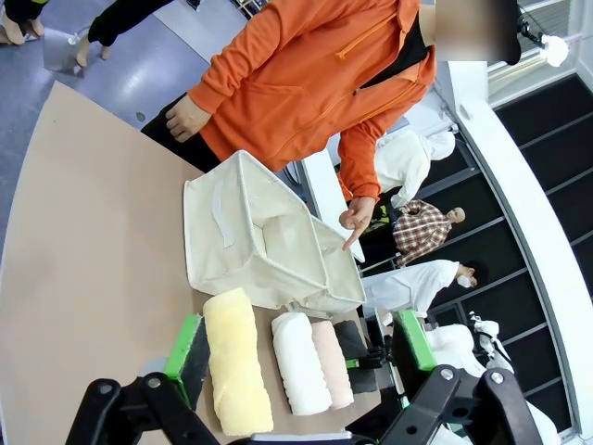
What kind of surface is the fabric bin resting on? A light brown tabletop
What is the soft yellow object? A rolled-up towel
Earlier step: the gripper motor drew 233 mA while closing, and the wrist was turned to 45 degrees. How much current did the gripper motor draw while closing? The gripper motor drew 233 mA while closing.
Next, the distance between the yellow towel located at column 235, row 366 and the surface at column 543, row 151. 4.57 m or so.
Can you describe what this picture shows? A robot's gripper is over a table with rolled towels and a cream fabric storage bin, while a person in an orange hoodie points at the bin and other people and figures are in the background.
